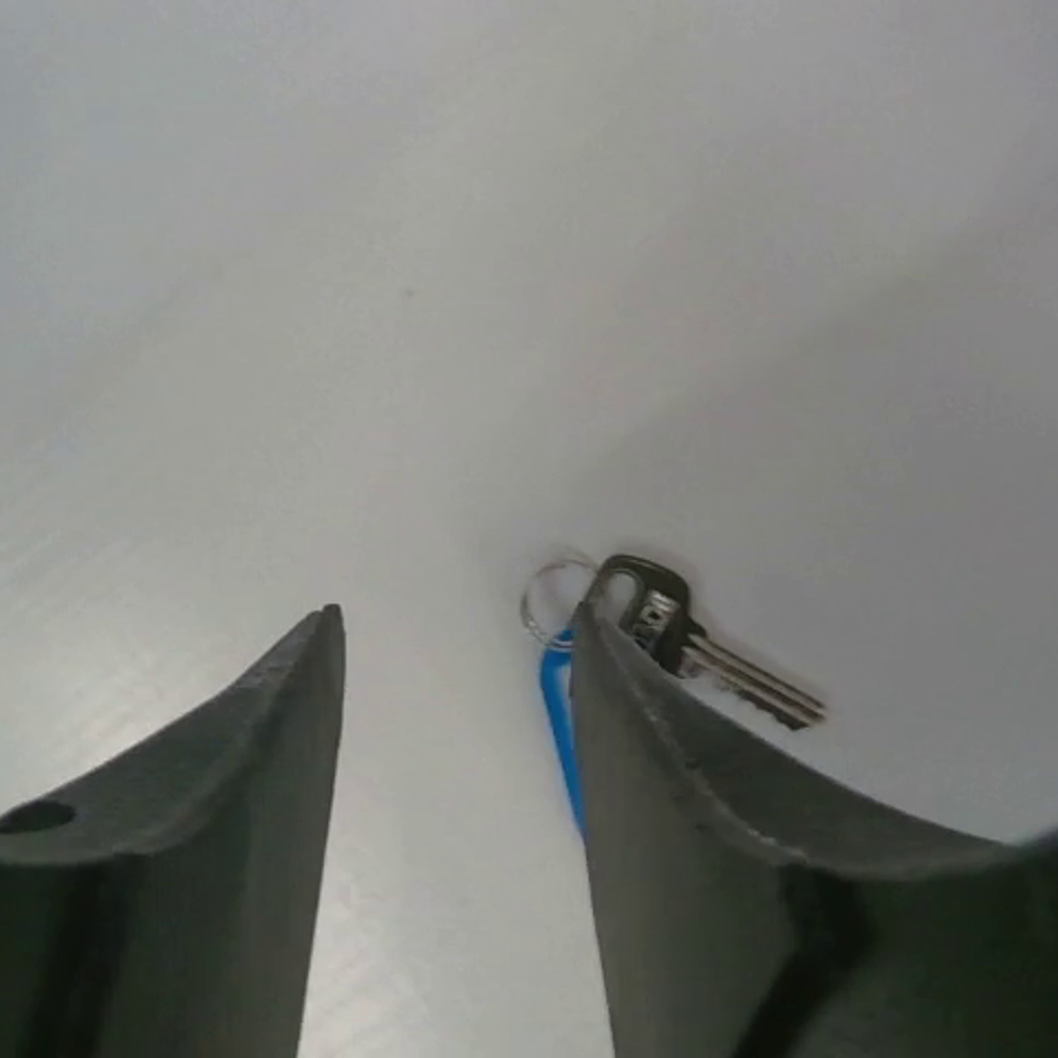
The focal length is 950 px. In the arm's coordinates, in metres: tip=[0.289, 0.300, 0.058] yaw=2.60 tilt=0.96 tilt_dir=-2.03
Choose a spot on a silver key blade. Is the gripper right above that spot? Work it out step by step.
Silver key blade: pixel (770, 693)
Going straight down, the gripper lands at: (484, 624)
Error right in the picture ≈ 0.058 m
Error up in the picture ≈ -0.014 m
Picture right, in the arm's axes = (cos(yaw), sin(yaw)) = (cos(2.60), sin(2.60)) = (-0.857, 0.516)
Picture up, in the arm's axes = (-sin(yaw), cos(yaw)) = (-0.516, -0.857)
Move = error right × picture right + error up × picture up = 0.058 × (-0.857, 0.516) + (-0.014) × (-0.516, -0.857) = (-0.042, 0.042) m
New position = tip + move = (0.289, 0.300) + (-0.042, 0.042) = (0.247, 0.342) m
Length of the move = √((-0.042)² + 0.042²) = 0.059 m
Lined up (within 0.02 m)? 0.059 ≥ 0.02, so no
